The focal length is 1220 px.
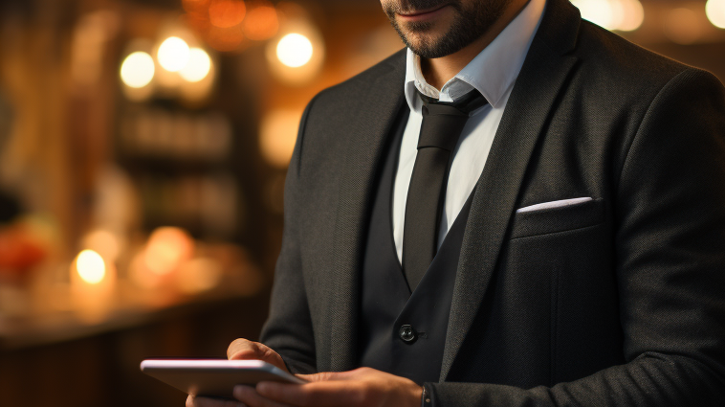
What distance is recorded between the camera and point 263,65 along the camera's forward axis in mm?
10999

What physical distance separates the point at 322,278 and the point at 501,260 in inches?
11.3

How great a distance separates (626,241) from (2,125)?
6606mm

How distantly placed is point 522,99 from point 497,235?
191 mm

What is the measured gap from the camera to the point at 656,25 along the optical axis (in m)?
11.0

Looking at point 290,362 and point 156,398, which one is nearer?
point 290,362

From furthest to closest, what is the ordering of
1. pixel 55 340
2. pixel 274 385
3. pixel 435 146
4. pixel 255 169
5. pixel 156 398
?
pixel 255 169 > pixel 156 398 > pixel 55 340 > pixel 435 146 > pixel 274 385

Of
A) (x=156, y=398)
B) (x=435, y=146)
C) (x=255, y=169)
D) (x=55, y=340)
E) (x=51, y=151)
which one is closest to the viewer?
(x=435, y=146)

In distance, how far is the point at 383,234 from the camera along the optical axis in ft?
5.16

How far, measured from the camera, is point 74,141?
7474mm

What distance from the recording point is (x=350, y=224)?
1.59m

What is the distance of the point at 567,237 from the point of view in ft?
4.62

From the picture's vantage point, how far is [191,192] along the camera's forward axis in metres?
9.80

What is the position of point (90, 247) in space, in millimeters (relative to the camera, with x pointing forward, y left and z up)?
(6582, 1468, -237)

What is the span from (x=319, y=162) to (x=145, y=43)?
704 centimetres

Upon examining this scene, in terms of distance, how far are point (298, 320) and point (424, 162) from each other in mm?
338

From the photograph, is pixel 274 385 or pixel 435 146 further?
pixel 435 146

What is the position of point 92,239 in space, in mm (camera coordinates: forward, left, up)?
(6592, 1461, -196)

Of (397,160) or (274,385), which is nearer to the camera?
(274,385)

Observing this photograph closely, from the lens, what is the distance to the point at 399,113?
1681 millimetres

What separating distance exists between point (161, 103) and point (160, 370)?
8238 mm

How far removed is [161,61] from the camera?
24.5 ft

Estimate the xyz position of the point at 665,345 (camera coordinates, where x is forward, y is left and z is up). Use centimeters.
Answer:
(135, -34, -16)
